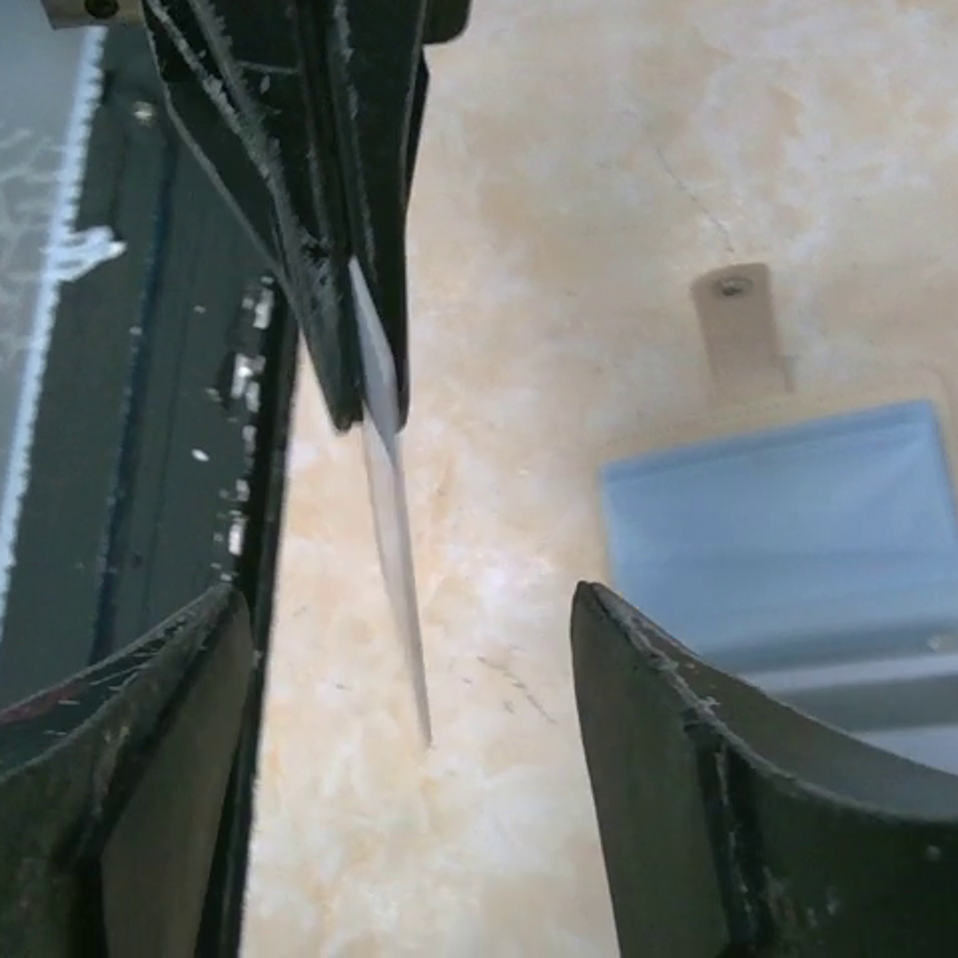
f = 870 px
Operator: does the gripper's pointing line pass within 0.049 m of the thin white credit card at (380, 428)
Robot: yes
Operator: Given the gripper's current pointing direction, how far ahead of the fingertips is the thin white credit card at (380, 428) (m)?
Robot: about 0.02 m
